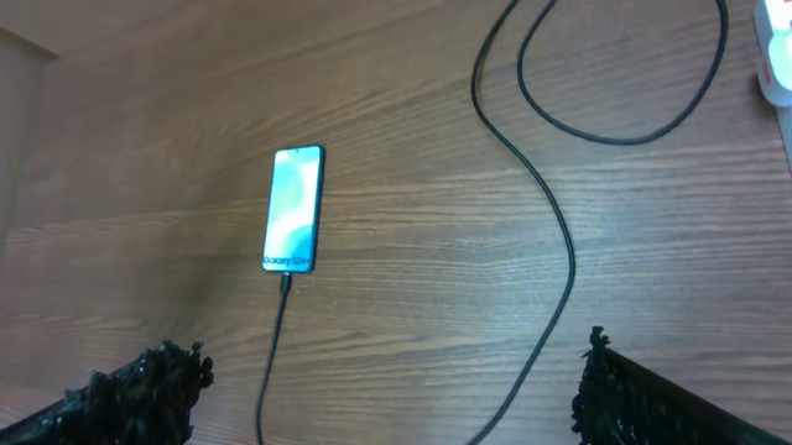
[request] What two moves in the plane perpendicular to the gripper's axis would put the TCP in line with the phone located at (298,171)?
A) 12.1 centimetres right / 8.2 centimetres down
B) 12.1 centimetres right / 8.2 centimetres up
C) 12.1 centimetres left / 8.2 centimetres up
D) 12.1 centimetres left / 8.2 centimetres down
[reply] D)
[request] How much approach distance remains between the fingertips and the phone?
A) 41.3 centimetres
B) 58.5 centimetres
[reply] A)
